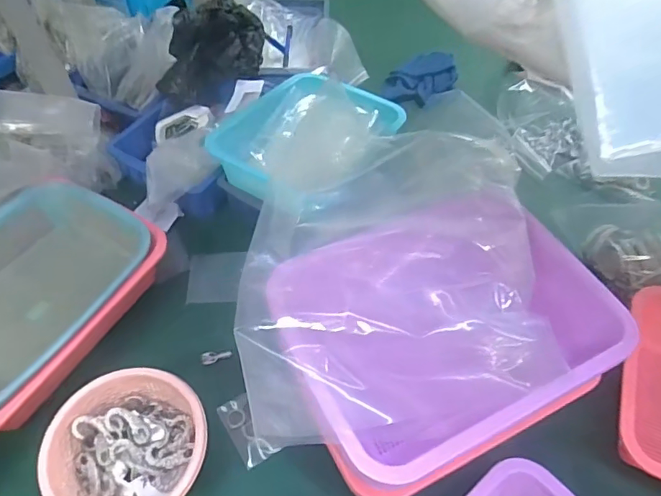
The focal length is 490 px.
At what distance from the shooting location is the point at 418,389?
46.2cm

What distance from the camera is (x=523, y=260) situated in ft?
1.53

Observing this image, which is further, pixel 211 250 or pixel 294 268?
pixel 211 250

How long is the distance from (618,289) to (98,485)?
0.69m

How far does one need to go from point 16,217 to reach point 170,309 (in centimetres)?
23.4

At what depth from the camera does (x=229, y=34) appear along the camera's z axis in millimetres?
809

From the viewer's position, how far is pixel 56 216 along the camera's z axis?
26.44 inches

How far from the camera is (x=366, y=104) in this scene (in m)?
0.75

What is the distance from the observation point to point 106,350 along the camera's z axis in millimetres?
618

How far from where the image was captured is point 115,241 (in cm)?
67.2

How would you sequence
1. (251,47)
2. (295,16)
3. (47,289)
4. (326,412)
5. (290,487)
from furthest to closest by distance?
1. (295,16)
2. (251,47)
3. (47,289)
4. (290,487)
5. (326,412)

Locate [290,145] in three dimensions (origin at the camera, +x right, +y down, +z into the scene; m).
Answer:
(-0.057, -0.145, 0.699)

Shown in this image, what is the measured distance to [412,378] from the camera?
461 millimetres

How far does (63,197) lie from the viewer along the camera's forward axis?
0.67 metres

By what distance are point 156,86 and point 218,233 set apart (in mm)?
279

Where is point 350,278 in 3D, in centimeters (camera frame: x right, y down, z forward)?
(2.0, 3.1, 48.8)

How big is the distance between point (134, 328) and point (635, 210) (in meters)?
0.69

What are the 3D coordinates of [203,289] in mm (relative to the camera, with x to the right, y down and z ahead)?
(-178, 57, 689)

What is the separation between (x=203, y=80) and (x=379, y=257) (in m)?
0.51

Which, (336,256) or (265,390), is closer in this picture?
(336,256)

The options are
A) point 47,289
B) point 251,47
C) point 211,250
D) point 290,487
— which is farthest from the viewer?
point 251,47

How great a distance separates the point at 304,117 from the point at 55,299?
0.42m

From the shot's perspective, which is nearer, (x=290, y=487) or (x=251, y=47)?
(x=290, y=487)
